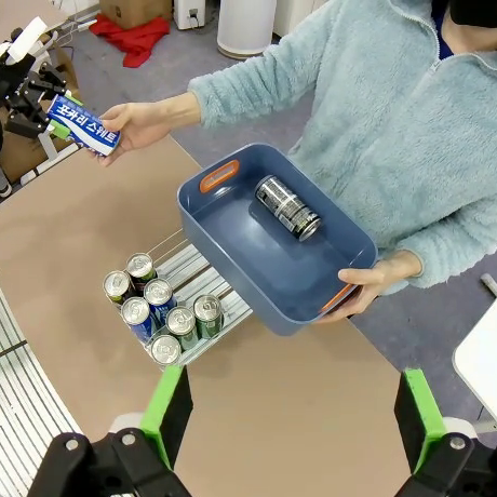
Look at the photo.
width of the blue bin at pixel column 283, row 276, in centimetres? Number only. 20.4
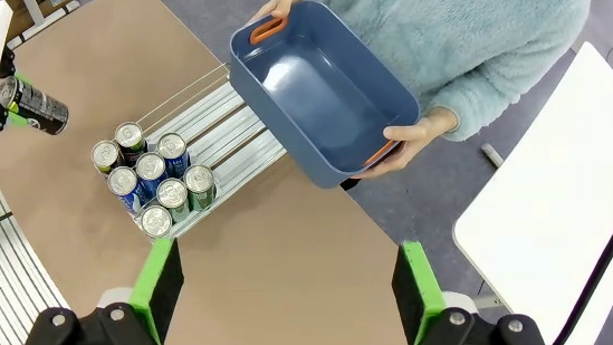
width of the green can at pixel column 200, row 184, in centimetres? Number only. 4.8
